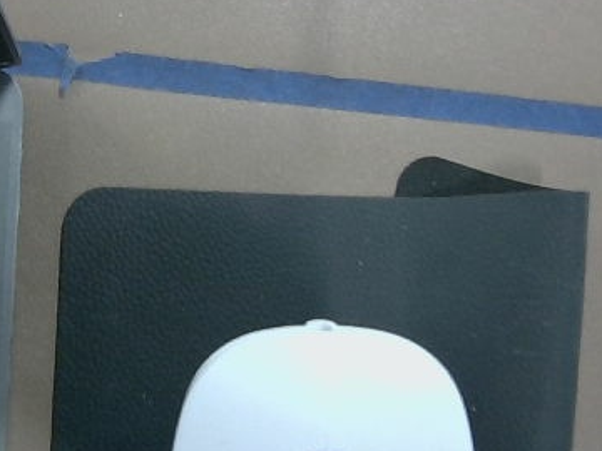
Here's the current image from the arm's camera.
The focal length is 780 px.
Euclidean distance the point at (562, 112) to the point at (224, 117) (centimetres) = 11
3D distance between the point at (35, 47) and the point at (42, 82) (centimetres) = 1
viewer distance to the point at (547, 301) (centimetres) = 22
